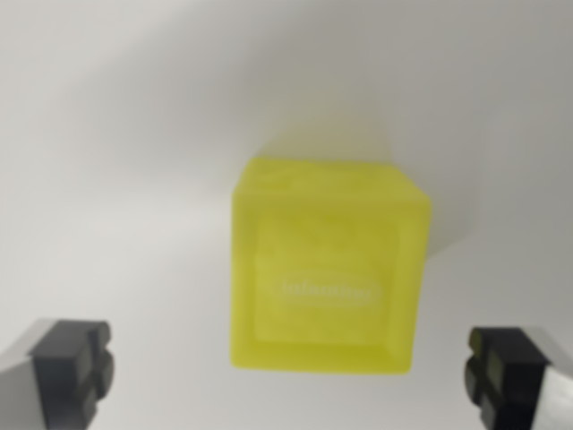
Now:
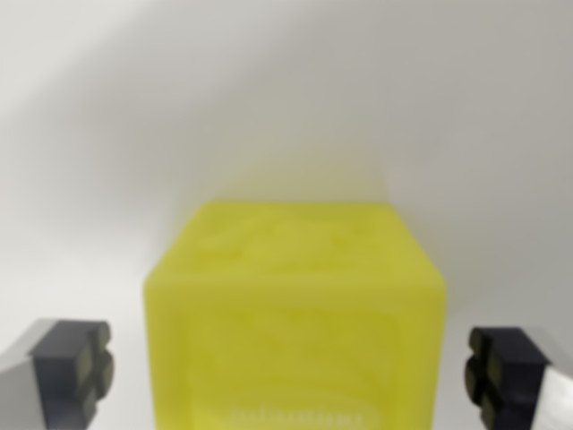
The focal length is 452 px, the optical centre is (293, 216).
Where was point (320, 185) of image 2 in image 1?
[340, 146]
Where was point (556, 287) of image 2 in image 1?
[514, 231]
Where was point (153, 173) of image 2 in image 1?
[215, 132]
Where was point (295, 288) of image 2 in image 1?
[332, 197]
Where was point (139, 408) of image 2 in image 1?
[190, 318]
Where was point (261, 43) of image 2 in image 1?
[303, 37]
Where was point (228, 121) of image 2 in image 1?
[275, 94]
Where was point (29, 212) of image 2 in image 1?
[119, 159]
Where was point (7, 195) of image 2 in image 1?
[103, 145]
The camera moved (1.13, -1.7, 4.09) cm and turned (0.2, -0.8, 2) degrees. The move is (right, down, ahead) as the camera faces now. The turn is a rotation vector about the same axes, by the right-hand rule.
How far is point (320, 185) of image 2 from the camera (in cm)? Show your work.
Same point in image 1: (340, 146)
Lens distortion: small
Corrected for the turn = (340, 146) rotated by (-0.2, 0.8, -2) degrees = (344, 146)
Parallax in y = 146 - 185 = -39 px
Pixels from centre = 146 - 216 = -70 px
Depth = (focal length * move down - pixels from centre * move ahead) / parallax = (452 * (-1.7) - (-70) * 4.09) / (-39) = (-768.4 - (-286.3)) / (-39) = -482.1 / (-39) = 12.4 cm
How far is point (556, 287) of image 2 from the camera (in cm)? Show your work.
Same point in image 1: (514, 231)
Lens distortion: small
Corrected for the turn = (514, 231) rotated by (-0.2, 0.8, -2) degrees = (522, 225)
Parallax in y = 225 - 287 = -62 px
Pixels from centre = 225 - 216 = 9 px
Depth = (focal length * move down - pixels from centre * move ahead) / parallax = (452 * (-1.7) - 9 * 4.09) / (-62) = (-768.4 - 36.81) / (-62) = -805.21 / (-62) = 13.0 cm
